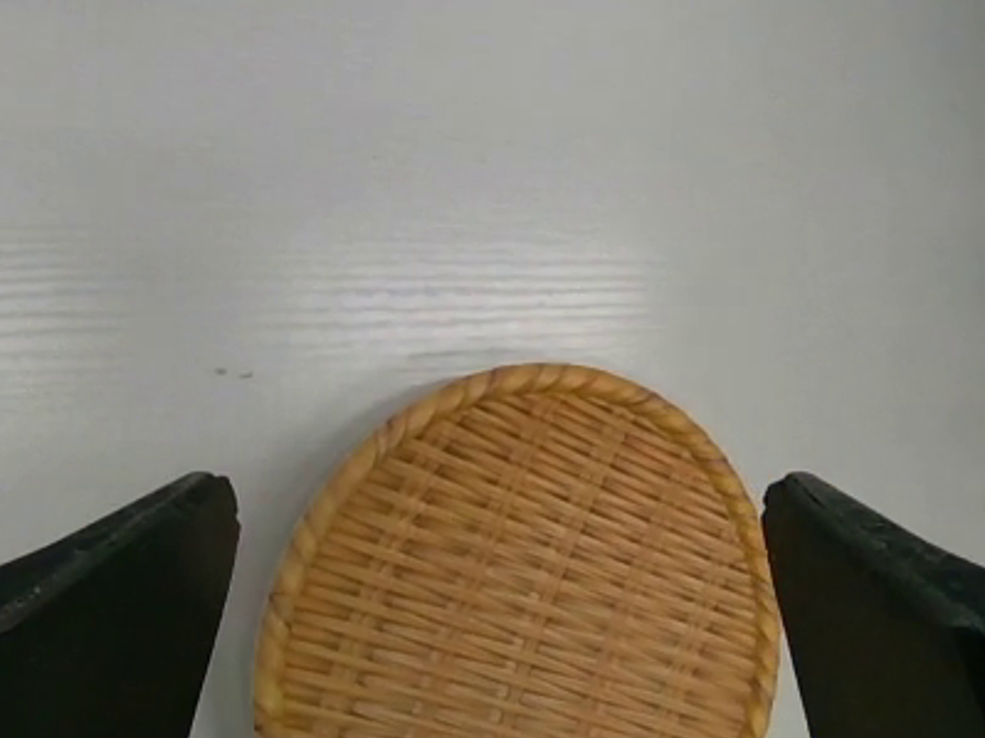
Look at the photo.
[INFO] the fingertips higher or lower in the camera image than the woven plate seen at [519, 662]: Higher.
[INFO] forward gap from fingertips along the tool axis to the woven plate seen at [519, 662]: 0.04 meters.
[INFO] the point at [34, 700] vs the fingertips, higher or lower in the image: Lower.
